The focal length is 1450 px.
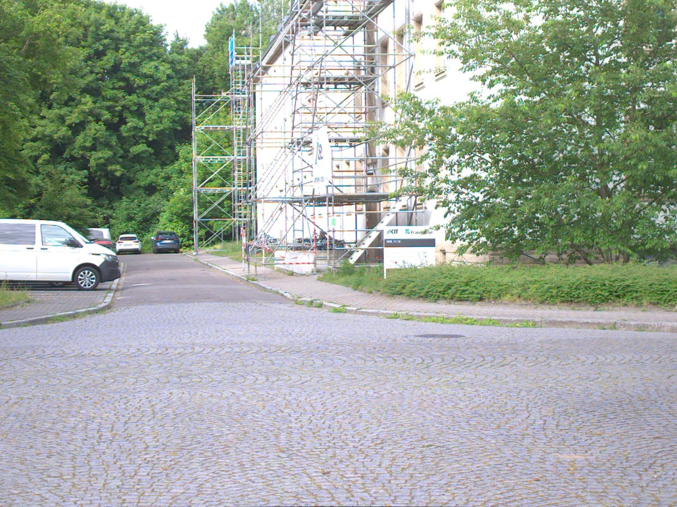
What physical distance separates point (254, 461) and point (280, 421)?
1.98 metres

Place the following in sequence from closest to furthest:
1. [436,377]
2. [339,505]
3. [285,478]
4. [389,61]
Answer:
[339,505] < [285,478] < [436,377] < [389,61]

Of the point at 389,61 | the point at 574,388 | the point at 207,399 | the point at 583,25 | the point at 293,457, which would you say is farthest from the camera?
the point at 389,61

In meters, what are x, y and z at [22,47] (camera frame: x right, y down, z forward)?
(-14.61, -9.47, 67.14)

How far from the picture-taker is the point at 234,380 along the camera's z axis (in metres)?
14.9

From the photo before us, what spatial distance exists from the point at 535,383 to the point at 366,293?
752 inches

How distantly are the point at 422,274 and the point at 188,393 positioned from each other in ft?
56.5

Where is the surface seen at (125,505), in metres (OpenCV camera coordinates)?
(-1.19, 1.40, 8.10)

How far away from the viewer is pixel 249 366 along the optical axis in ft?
52.7

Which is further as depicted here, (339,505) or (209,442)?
(209,442)

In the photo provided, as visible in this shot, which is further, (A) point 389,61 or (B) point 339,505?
(A) point 389,61

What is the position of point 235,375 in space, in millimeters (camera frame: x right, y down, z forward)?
(-1082, 1271, 15170)

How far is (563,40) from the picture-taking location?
92.9 feet

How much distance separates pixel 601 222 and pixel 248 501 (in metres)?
21.6

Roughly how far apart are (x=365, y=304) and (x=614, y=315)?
267 inches

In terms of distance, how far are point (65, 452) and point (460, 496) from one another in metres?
3.07

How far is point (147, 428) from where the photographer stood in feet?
36.7

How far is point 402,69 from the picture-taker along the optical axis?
1760 inches

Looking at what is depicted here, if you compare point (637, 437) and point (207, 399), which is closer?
point (637, 437)

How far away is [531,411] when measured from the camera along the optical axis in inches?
479

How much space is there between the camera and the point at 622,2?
29143 millimetres

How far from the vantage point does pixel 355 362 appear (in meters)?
16.6

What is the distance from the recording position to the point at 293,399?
12.9 metres
